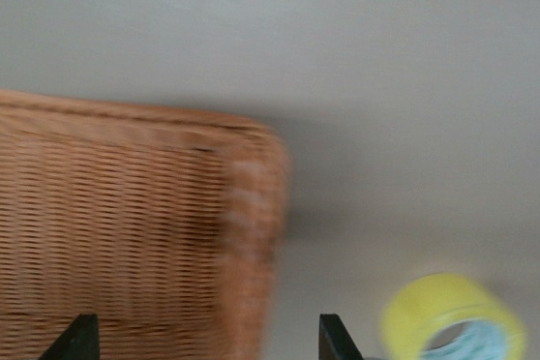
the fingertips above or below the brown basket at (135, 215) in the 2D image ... Below
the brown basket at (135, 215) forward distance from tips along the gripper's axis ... 15.3 cm
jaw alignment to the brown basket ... Left by 7.3 cm, up by 1.9 cm
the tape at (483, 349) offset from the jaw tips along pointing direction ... 16.5 cm
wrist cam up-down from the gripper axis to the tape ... Down by 10.6 cm
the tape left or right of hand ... Right
